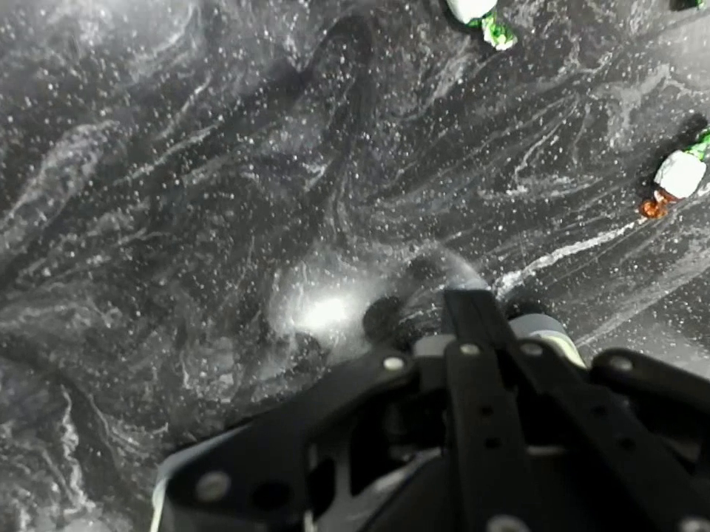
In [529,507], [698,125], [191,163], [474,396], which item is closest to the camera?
[529,507]

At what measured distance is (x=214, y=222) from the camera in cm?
28.7

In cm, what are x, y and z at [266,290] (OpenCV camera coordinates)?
(-5.0, 1.4, 30.8)

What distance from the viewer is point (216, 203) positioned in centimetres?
28.3

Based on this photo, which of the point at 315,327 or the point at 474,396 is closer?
the point at 474,396

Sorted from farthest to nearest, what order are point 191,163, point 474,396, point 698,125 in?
point 698,125 > point 191,163 > point 474,396

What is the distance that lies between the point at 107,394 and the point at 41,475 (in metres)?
0.077

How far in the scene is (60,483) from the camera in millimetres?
350

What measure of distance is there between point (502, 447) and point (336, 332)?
24.2 centimetres

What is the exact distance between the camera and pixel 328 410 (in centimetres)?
10.4

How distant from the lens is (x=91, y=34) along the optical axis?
243 mm

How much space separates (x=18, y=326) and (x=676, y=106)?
37.6 centimetres

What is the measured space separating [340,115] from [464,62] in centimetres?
6.6

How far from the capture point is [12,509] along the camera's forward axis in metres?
0.353

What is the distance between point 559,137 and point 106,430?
1.037 feet

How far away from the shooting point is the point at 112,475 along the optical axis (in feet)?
1.154

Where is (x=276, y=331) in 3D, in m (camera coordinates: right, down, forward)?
(-0.046, 0.039, 0.321)

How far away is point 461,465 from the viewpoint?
3.21 inches

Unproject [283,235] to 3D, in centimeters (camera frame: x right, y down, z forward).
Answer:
(-3.9, -1.7, 29.5)

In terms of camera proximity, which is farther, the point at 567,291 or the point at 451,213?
the point at 567,291

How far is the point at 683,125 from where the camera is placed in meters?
0.296

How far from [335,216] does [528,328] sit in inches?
5.14

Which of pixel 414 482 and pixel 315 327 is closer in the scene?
pixel 414 482
